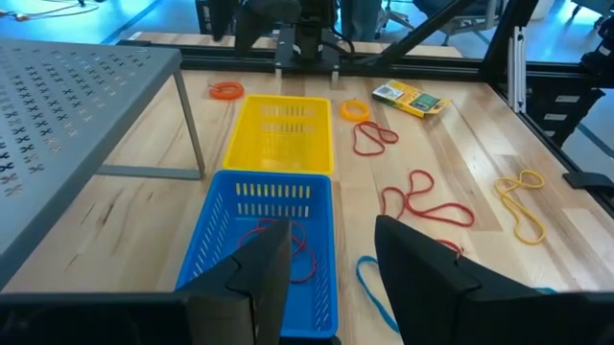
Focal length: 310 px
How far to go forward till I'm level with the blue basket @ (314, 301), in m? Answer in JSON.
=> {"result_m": 0.118}
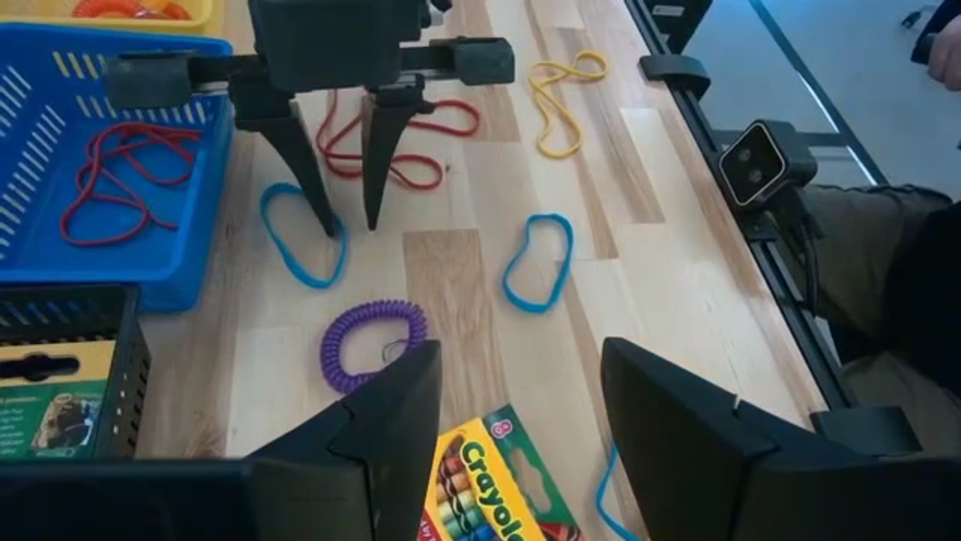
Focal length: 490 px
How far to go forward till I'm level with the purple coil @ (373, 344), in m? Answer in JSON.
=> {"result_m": 0.128}
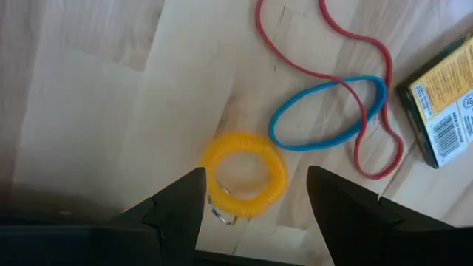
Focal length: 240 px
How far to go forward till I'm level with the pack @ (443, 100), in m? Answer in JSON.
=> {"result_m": 0.043}
